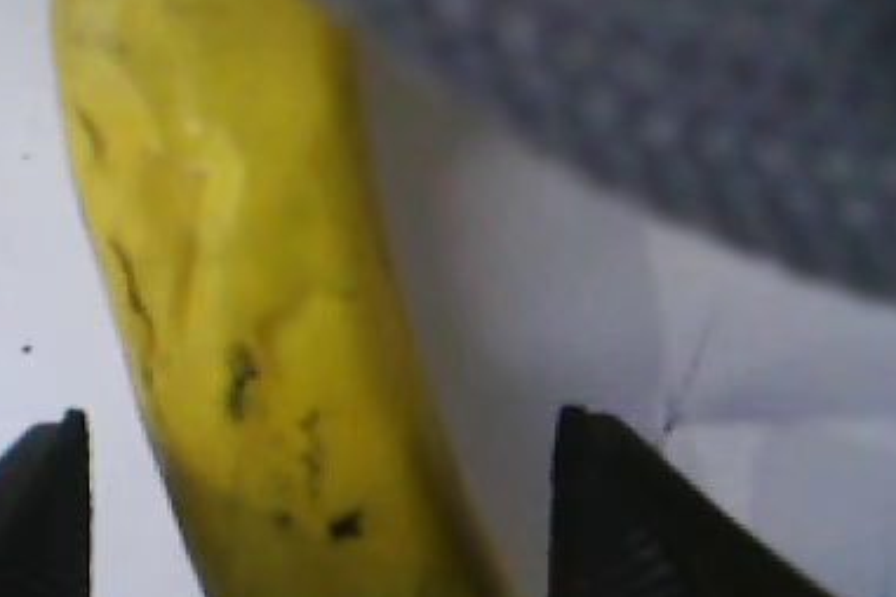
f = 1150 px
Estimate the sideways and vertical offset of the banana at pixel (273, 435) from the gripper's line of sight. Reply in plain English. I'd say 0.004 m left and 0.011 m up.
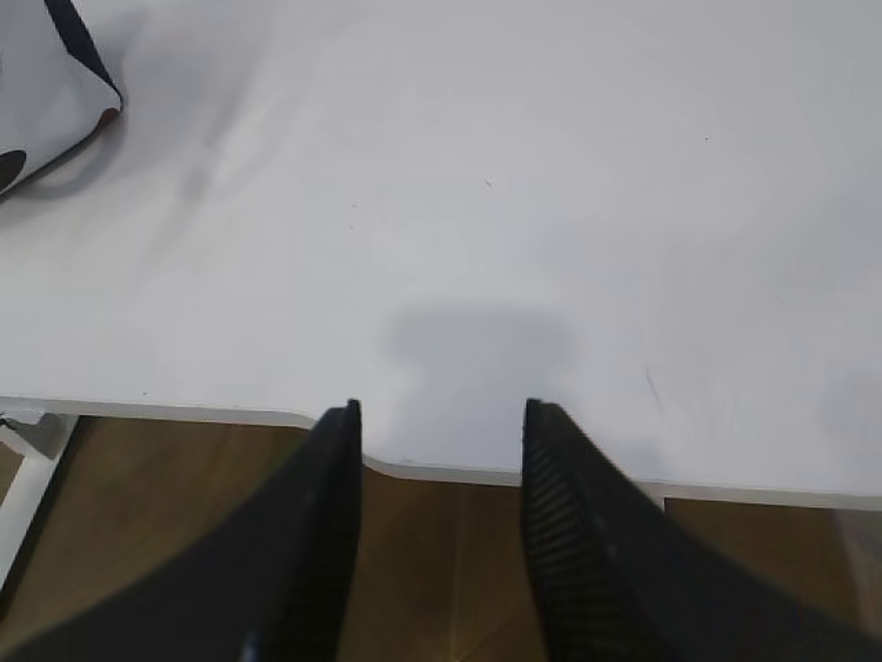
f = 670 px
Estimate the sideways and vertical offset of the lunch bag at pixel (42, 83) from the gripper's line of sight. Reply in plain English. I'd say 0.251 m left and 0.021 m up.
